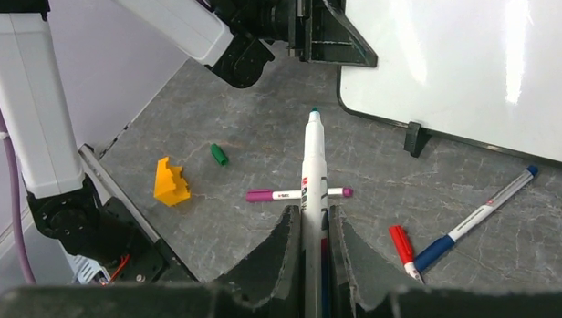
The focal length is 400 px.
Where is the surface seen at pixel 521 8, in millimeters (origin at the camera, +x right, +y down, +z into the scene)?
(197, -124, 305)

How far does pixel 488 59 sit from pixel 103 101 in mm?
698

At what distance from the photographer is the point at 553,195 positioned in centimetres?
32.0

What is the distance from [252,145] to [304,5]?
0.204 metres

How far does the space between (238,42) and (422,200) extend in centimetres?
28.9

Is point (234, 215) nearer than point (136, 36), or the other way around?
point (234, 215)

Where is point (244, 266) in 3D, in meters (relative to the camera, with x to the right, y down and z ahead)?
(-0.008, 0.024, 0.089)

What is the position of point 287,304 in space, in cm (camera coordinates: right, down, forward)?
(0.2, 2.9, 7.8)

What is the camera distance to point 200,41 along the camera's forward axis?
18.54 inches

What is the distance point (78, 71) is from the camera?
751 mm

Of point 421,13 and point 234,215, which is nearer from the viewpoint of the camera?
point 421,13

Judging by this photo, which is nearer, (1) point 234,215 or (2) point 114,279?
(1) point 234,215

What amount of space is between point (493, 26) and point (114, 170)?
0.620 meters

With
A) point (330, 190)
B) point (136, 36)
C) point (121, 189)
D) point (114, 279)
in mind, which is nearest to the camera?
point (330, 190)

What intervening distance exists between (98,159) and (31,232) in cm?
16.7

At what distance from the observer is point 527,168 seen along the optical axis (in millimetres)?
337

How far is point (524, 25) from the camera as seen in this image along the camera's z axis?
0.306 meters

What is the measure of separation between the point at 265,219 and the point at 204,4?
0.267 meters

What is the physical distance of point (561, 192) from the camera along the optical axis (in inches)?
12.49

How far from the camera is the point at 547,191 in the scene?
12.74 inches

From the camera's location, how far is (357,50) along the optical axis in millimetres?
430

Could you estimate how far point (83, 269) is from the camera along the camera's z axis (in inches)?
23.84

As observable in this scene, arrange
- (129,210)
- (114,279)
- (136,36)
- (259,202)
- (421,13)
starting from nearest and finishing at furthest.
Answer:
1. (421,13)
2. (259,202)
3. (114,279)
4. (129,210)
5. (136,36)
